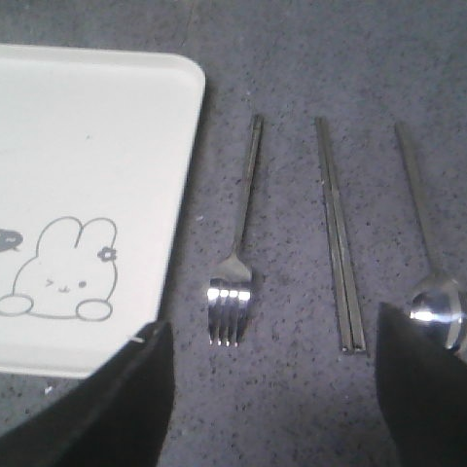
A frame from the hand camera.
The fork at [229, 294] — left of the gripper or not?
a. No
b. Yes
b. Yes
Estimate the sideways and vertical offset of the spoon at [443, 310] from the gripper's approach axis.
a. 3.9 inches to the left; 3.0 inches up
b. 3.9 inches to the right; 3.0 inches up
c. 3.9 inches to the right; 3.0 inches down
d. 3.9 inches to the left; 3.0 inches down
c. 3.9 inches to the right; 3.0 inches down
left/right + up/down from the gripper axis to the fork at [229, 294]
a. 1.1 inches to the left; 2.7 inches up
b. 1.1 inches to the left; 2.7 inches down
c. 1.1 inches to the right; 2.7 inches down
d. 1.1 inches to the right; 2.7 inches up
b. 1.1 inches to the left; 2.7 inches down
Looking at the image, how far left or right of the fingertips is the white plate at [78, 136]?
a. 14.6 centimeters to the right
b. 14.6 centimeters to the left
b. 14.6 centimeters to the left
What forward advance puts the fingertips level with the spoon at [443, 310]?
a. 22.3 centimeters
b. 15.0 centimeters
b. 15.0 centimeters
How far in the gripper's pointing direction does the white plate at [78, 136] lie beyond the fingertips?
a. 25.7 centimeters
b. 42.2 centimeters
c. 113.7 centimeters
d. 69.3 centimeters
a. 25.7 centimeters
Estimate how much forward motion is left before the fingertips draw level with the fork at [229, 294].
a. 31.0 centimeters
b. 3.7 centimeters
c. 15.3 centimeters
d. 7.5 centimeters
c. 15.3 centimeters
